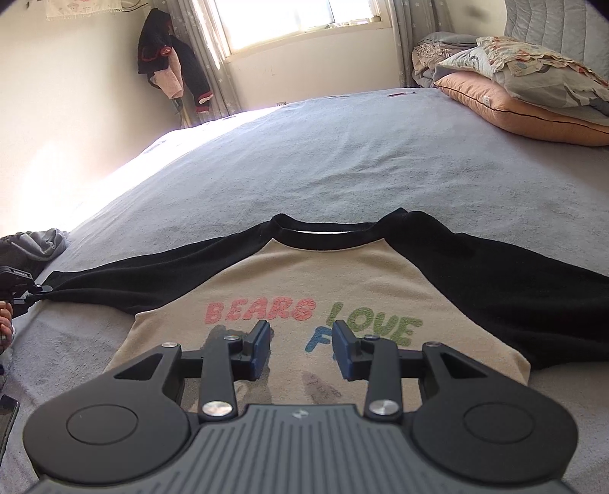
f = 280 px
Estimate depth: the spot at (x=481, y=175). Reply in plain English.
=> The spot at (x=481, y=175) appears at a camera distance of 14.0 in.
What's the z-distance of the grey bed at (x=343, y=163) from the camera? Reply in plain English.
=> Judging by eye, the grey bed at (x=343, y=163) is 19.4 in from the camera.
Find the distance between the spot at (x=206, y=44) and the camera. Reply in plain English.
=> Along the camera's viewing axis, the spot at (x=206, y=44) is 71.3 in out.
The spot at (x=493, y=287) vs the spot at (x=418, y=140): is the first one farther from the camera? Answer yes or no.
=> No
